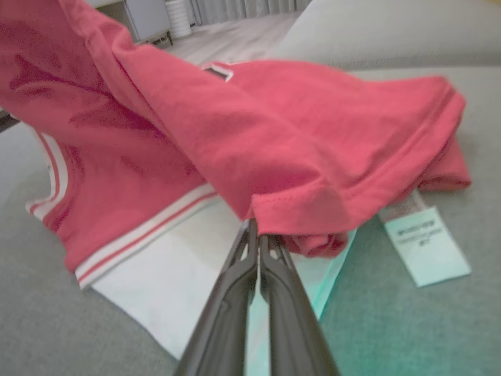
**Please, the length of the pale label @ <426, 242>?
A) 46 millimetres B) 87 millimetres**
A

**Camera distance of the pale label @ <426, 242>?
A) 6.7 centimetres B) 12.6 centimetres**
B

